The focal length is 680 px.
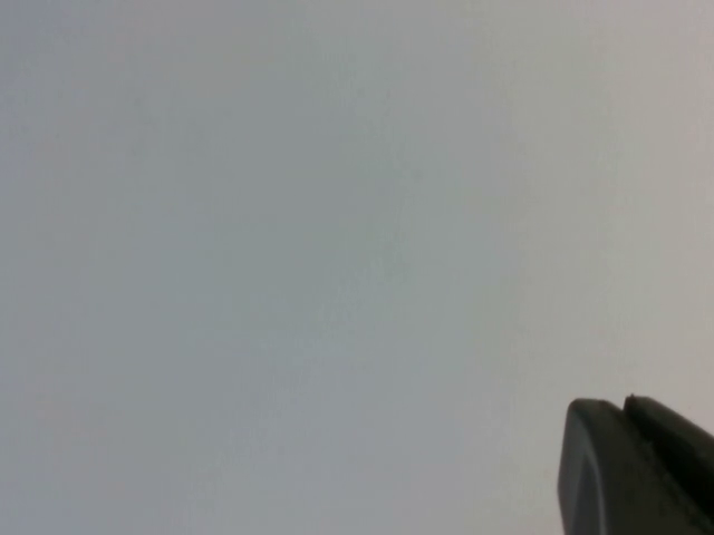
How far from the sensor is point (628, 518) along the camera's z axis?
0.078m

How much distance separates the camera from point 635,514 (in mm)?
79

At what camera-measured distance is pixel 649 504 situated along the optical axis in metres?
0.081

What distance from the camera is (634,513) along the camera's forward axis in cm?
7.9
